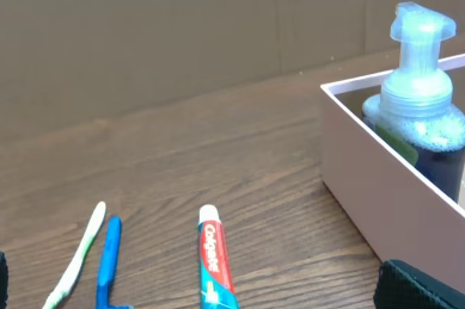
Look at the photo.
the bottle distance along gripper axis:
16.3 centimetres
the bottle L-R distance from jaws:
right: 14.7 centimetres
